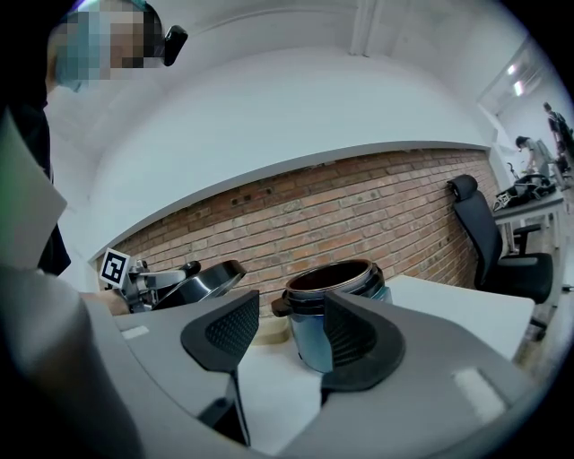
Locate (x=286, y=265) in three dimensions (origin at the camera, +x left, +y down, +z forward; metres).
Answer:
(0.008, 0.183, 0.628)

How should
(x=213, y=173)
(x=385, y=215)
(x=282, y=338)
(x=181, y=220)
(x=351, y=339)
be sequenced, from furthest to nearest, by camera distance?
(x=181, y=220) > (x=385, y=215) > (x=213, y=173) > (x=282, y=338) > (x=351, y=339)

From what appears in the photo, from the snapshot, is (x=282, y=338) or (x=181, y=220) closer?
(x=282, y=338)

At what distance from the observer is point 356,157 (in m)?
0.690

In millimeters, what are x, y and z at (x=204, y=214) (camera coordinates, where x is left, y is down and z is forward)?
(477, -72, 706)

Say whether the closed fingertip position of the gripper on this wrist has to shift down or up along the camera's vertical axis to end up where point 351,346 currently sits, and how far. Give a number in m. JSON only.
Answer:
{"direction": "down", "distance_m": 0.034}

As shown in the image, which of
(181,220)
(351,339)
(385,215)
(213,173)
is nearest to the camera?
(351,339)

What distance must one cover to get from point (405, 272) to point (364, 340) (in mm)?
792

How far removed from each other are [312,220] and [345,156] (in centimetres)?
38.7

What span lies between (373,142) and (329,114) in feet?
0.908

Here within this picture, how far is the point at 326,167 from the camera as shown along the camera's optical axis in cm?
69.3

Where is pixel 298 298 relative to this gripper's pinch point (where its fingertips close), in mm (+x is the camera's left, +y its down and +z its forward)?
(-26, 82, 134)

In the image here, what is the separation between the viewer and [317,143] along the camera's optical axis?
0.562 metres

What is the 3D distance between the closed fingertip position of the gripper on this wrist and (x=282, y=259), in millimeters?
538

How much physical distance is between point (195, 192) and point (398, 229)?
3.465 feet

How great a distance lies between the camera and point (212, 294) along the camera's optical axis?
0.586 ft

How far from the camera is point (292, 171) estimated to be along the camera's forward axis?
0.702 meters

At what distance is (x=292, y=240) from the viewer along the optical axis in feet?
2.116

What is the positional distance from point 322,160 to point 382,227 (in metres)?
0.460

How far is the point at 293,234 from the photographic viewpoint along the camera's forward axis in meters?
0.650

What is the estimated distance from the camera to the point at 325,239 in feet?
2.082

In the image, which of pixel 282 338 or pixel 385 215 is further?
pixel 385 215

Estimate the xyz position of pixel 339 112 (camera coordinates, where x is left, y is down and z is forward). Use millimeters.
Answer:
(-283, -633, 589)

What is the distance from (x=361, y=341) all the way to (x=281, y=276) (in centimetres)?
58.5

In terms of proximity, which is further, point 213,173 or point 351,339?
point 213,173

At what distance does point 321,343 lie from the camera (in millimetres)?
209

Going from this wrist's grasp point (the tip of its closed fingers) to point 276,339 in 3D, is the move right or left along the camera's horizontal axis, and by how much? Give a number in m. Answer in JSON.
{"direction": "left", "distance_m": 0.032}
